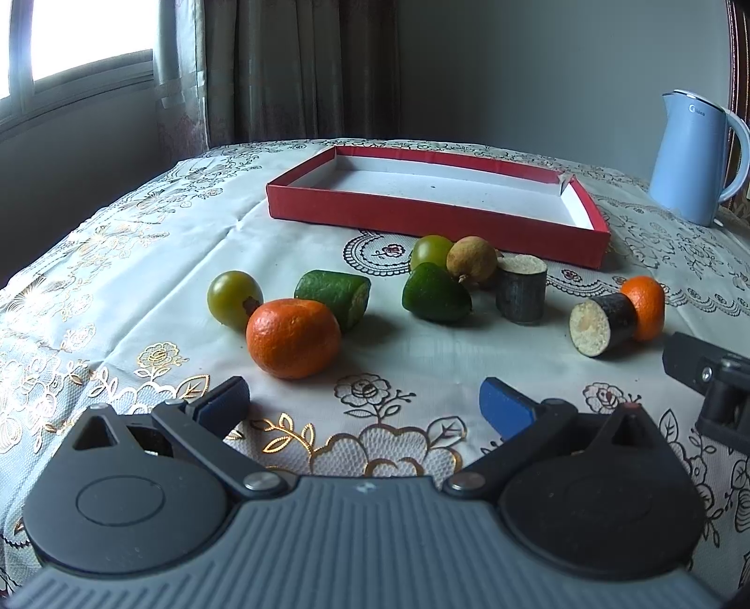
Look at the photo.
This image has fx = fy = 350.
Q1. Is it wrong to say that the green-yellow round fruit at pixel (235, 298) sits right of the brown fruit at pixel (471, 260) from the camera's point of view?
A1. Yes.

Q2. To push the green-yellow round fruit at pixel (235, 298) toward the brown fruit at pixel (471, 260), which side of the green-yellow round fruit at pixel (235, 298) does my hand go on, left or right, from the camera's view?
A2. Left.

